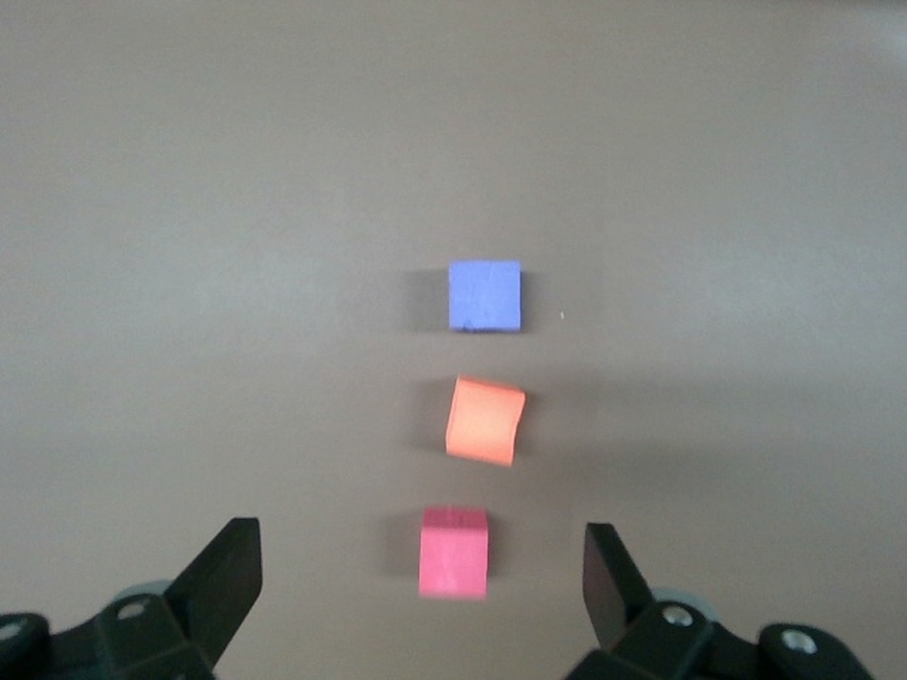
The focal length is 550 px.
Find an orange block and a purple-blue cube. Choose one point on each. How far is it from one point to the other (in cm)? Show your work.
Orange block: pixel (485, 420), depth ~ 49.5 cm
Purple-blue cube: pixel (485, 293), depth ~ 48.0 cm
Difference in the image plane ~ 11.2 cm
Depth difference = 49.5 - 48.0 = 1.5 cm
Distance = sqrt(difference in the image plane**2 + depth difference**2) = sqrt(11.2**2 + 1.5**2) = 11.3 cm
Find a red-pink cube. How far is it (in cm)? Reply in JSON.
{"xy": [454, 553], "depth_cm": 48.6}
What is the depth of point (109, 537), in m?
0.535
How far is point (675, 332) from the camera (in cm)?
54.0
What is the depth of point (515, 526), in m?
0.542
